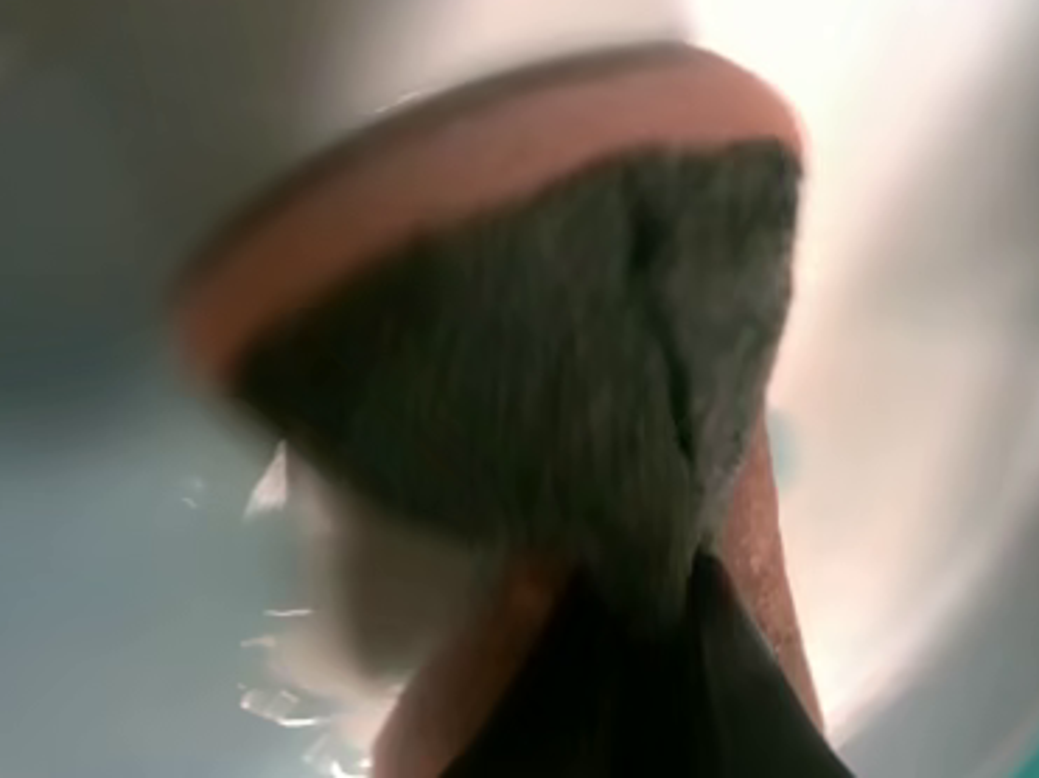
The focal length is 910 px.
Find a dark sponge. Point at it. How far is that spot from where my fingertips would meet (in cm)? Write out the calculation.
Where the fingertips would meet: pixel (638, 598), depth ≈ 9.5 cm
Dark sponge: pixel (516, 376), depth ≈ 9.2 cm
Forward = object depth − fingertip depth = 9.2 − 9.5 = -0.3 cm
Right of the fingertips ≈ -1.2 cm
Down from the fingertips ≈ -2.4 cm
Straight-line distance = √(forward² + right² + down²) = √((-0.3)² + (-1.2)² + (-2.4)²) = 2.7 cm
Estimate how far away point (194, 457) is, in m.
0.10
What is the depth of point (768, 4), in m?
0.10
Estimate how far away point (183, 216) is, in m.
0.09
